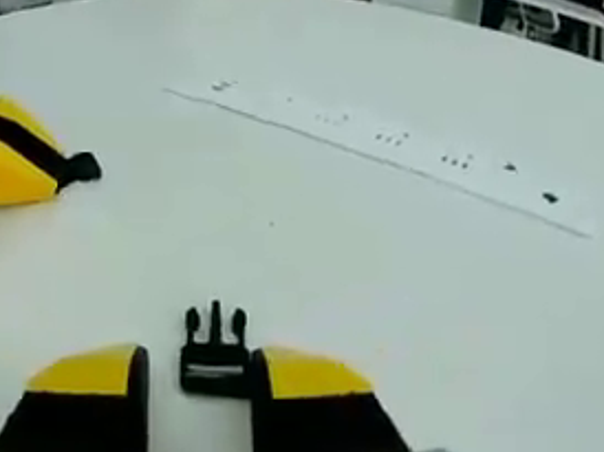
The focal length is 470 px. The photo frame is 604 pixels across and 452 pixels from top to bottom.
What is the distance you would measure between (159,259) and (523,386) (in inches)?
5.50

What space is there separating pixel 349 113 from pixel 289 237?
0.478 feet

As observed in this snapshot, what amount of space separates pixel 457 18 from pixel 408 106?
2.116m

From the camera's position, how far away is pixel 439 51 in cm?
50.2

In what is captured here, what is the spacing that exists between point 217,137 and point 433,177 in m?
0.123

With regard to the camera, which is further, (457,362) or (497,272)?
(497,272)

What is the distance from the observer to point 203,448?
111 mm

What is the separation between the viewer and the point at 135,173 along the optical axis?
0.709ft

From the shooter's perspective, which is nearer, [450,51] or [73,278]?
[73,278]

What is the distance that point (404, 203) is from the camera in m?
0.221

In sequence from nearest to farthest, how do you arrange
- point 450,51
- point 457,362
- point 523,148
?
point 457,362 → point 523,148 → point 450,51

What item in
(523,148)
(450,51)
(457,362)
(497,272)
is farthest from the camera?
(450,51)

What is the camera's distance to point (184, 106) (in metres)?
0.287

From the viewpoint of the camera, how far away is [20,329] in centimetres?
12.9

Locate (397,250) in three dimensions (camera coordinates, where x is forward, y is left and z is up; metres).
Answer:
(0.191, -0.040, -0.011)

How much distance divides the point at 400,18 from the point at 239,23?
28.0cm

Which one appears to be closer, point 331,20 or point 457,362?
point 457,362

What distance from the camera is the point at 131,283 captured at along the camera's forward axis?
15.7 centimetres

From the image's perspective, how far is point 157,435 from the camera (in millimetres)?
112

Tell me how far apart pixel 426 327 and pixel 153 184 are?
0.137 meters

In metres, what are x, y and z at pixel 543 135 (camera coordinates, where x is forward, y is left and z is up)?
(0.319, -0.190, 0.060)

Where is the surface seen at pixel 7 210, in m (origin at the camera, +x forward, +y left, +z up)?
(0.176, 0.129, 0.003)

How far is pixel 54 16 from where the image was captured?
1.721 ft
